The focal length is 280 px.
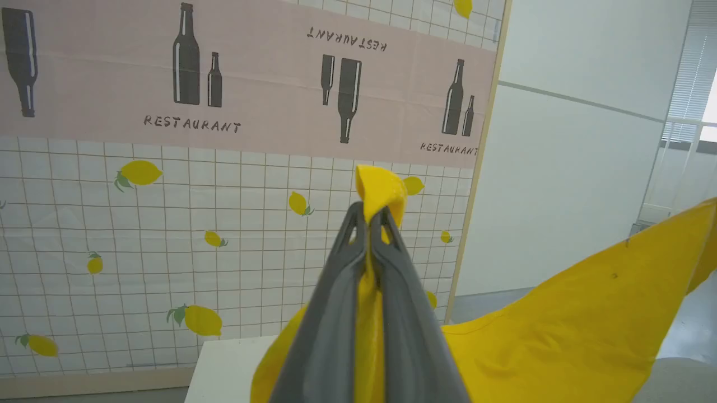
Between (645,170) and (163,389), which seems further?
(645,170)

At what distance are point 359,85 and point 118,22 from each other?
1.461 feet

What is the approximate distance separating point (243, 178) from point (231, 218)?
0.090m

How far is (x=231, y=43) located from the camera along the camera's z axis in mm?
510

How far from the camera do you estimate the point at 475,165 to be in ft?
2.379

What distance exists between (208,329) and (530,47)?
1.252 m

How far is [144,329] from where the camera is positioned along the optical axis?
596mm

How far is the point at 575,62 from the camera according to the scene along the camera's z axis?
946mm

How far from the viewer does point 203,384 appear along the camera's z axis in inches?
21.38

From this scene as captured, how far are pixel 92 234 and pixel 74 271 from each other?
0.304 ft

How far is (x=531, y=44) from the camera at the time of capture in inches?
34.69

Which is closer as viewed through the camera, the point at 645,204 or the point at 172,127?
the point at 172,127

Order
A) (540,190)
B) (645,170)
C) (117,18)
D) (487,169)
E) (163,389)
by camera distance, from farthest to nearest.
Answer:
(645,170)
(540,190)
(487,169)
(163,389)
(117,18)

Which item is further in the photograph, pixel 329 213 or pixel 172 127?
pixel 329 213

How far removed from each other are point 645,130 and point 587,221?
0.476 m

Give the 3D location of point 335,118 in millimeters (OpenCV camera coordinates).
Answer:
(-44, -157, 599)

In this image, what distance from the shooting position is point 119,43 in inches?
18.12

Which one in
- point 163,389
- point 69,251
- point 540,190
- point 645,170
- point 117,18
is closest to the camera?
point 117,18

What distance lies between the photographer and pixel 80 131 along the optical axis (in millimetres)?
476

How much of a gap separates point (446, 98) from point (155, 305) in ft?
2.689

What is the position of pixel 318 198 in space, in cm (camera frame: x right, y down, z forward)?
(-8.5, 1.8, 63.1)

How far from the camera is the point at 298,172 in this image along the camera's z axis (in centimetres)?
60.5

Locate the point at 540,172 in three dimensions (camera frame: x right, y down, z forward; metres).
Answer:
(0.702, -0.069, 1.018)
